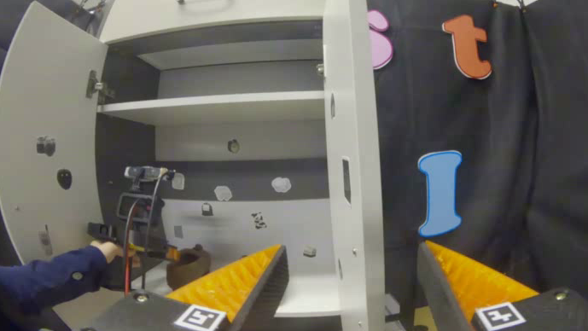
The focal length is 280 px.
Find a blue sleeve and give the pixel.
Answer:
(54, 277)

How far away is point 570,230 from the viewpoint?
1.544 ft

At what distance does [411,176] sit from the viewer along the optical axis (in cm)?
69.3

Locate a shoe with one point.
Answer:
(189, 265)

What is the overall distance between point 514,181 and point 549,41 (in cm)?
55.4

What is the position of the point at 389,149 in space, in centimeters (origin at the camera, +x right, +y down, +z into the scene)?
(25.5, -4.6, 69.6)

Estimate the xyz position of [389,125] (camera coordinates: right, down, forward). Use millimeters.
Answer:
(256, -120, 693)

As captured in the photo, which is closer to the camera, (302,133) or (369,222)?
(369,222)

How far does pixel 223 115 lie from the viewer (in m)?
0.551

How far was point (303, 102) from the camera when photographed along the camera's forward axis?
44.2 centimetres

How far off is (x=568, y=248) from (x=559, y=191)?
220 mm

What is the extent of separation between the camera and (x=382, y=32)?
677mm

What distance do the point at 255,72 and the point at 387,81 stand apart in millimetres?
363

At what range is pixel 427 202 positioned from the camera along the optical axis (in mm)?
695

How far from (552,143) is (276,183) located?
839 millimetres

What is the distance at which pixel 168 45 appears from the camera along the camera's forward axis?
464 millimetres

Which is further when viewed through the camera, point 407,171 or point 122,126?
point 407,171

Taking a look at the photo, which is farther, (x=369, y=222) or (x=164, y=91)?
(x=164, y=91)

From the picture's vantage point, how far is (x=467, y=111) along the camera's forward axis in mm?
661
